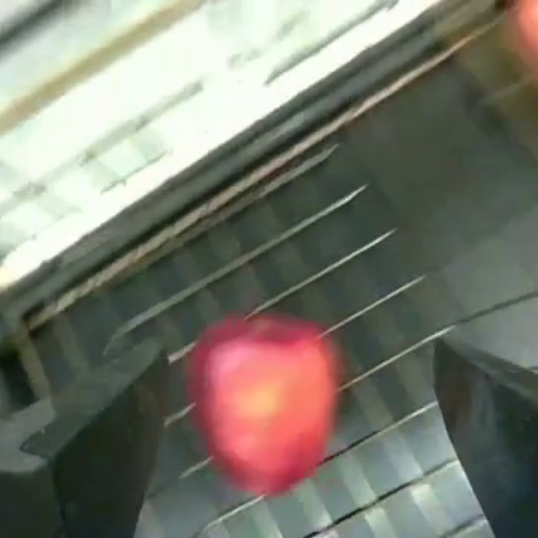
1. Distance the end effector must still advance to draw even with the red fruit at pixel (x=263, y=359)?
7.5 centimetres.
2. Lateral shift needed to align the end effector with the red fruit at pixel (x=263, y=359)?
Left: 0.9 centimetres.
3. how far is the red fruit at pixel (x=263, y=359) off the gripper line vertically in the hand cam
Down: 4.3 centimetres.
